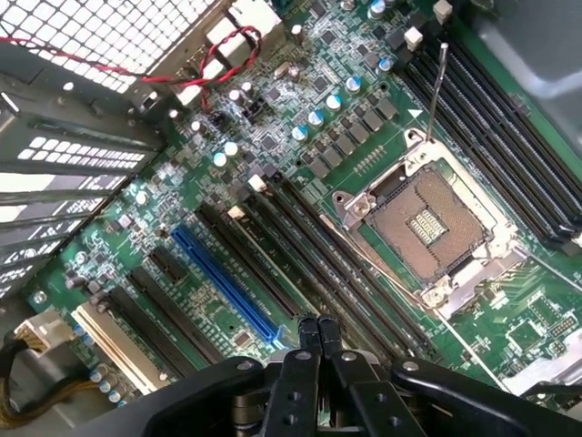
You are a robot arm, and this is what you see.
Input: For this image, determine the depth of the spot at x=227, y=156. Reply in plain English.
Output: The spot at x=227, y=156 sits 21.6 centimetres from the camera.
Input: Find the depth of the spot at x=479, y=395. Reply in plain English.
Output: From the viewpoint of this photo, the spot at x=479, y=395 is 8.7 centimetres away.
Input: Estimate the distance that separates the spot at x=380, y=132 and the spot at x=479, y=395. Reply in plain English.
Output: The spot at x=380, y=132 and the spot at x=479, y=395 sit about 15.8 centimetres from each other.
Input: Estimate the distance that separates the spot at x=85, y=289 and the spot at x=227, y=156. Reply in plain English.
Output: As the crow flies, the spot at x=85, y=289 to the spot at x=227, y=156 is 13.1 centimetres.
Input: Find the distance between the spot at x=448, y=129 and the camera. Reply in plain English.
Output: Measured from the camera, the spot at x=448, y=129 is 20.4 centimetres away.
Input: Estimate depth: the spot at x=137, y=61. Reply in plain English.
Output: Relative to the camera, the spot at x=137, y=61 sits at a depth of 17.0 centimetres.
